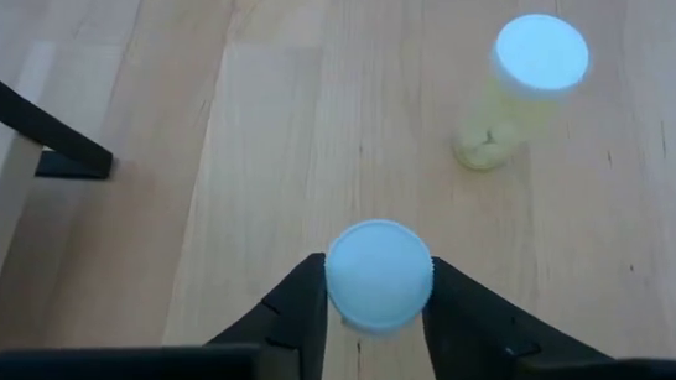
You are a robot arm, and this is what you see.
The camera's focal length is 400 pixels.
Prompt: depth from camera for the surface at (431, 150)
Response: Around 17.2 cm

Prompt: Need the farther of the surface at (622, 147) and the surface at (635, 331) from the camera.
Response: The surface at (622, 147)

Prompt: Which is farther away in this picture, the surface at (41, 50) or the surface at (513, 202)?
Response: The surface at (41, 50)

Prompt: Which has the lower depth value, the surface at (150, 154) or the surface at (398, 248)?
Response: The surface at (398, 248)

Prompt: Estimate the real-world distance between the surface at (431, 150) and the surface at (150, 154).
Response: Around 12.1 cm

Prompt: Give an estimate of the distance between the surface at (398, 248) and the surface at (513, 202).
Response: Around 9.0 cm

